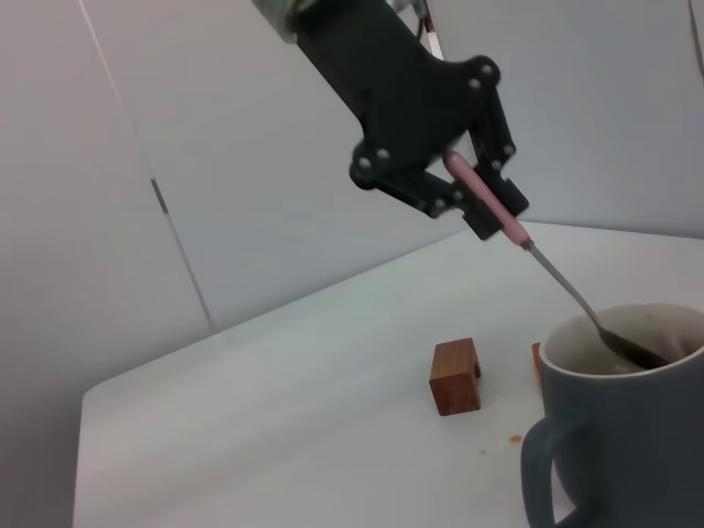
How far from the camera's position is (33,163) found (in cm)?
75.5

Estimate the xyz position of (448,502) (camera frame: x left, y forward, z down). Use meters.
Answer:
(-0.050, 0.379, 0.134)

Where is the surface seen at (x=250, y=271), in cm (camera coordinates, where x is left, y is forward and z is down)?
(14.1, 86.0, 0.7)

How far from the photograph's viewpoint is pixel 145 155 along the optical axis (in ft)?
2.605

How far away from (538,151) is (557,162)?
3.4cm

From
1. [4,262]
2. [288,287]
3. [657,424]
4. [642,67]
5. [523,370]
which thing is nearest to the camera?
[657,424]

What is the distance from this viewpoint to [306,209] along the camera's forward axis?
2.870 ft

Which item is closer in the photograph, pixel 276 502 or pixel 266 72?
pixel 276 502

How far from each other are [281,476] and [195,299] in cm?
42.2

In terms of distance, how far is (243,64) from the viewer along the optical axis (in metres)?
0.817

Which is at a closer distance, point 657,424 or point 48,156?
point 657,424

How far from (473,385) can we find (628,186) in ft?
1.193

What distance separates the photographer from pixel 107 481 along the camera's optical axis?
21.06 inches

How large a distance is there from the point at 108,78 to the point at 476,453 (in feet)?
1.974

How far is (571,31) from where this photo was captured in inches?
27.23

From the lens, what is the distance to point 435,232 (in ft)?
3.115

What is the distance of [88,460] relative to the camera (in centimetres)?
58.5

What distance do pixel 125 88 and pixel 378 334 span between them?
1.355 ft

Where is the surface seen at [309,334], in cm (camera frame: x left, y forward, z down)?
(5.5, 73.1, 7.6)

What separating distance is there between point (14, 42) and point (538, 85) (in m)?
0.582

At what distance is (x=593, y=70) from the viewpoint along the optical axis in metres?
0.687

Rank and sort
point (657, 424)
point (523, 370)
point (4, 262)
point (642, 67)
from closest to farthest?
point (657, 424)
point (523, 370)
point (642, 67)
point (4, 262)
